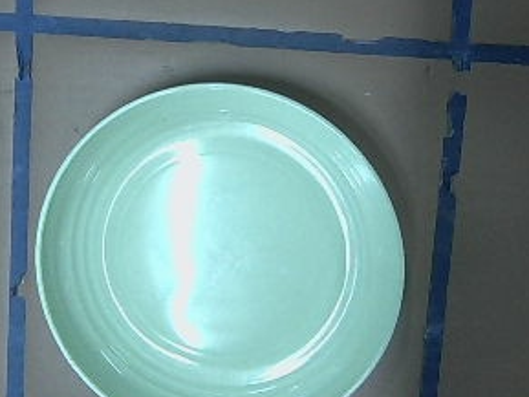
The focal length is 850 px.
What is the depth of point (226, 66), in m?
0.47
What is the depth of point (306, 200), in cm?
47.2
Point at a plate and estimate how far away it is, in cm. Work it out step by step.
Location: (220, 262)
Edges: (37, 263), (403, 263)
Size in the image = 403 - 37 = 366 px
Actual size ≈ 20.4 cm
Depth = focal length × actual size / size in the image = 850 × 20.4 / 366 = 47.4 cm
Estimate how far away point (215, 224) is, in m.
0.48
